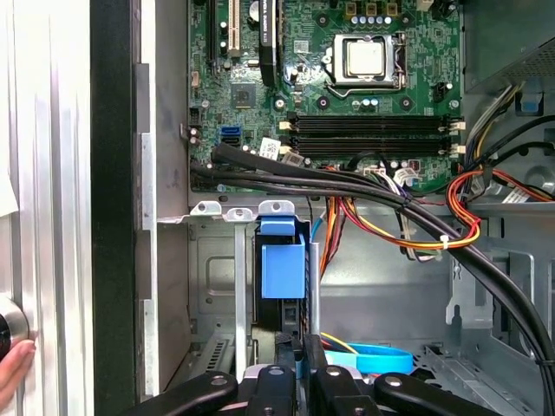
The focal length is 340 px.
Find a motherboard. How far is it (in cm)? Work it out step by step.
Location: (303, 82)
Endpoints: (188, 95), (460, 95)
Size in pixels = 460 - 188 = 272 px
Actual size ~ 24.6 cm
Distance = focal length * actual size / size in pixels = 340 * 24.6 / 272 = 30.8 cm
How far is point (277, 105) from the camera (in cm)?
30.5
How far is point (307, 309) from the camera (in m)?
0.179
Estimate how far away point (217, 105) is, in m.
0.307
